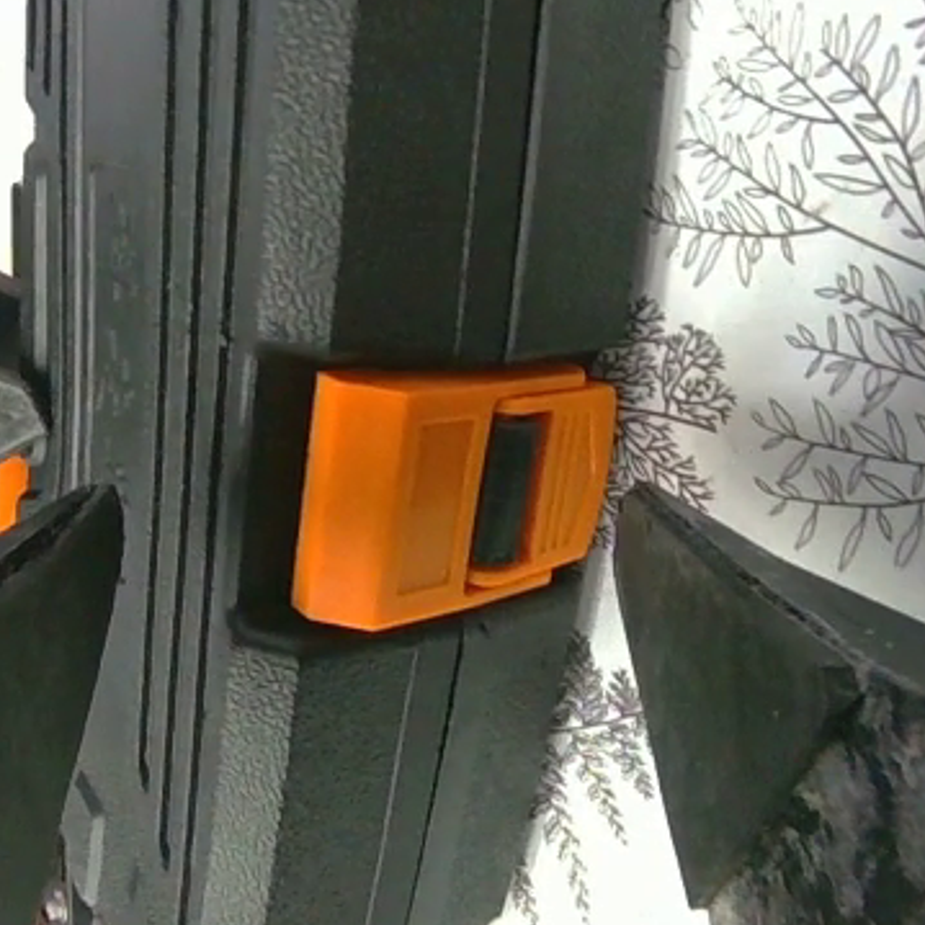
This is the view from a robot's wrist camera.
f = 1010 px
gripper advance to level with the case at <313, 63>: 0.034 meters
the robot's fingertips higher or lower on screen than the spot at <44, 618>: Higher
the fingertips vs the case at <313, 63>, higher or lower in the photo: Lower
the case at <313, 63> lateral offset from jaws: Left 0.007 meters
